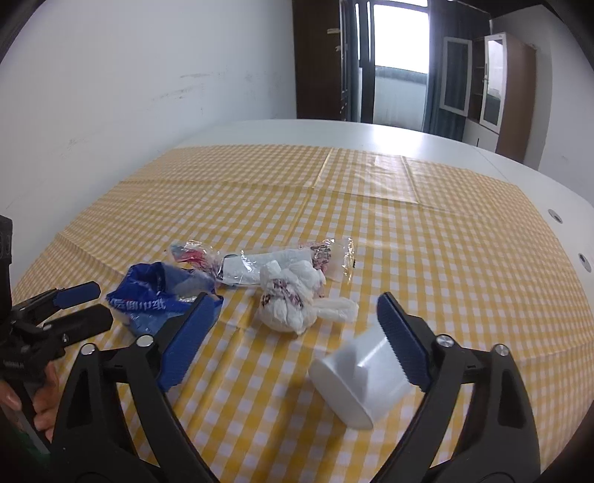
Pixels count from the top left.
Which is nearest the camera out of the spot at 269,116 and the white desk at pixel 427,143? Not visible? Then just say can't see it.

white desk at pixel 427,143

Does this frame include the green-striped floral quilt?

No.

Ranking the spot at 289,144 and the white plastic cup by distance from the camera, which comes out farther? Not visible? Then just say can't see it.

spot at 289,144

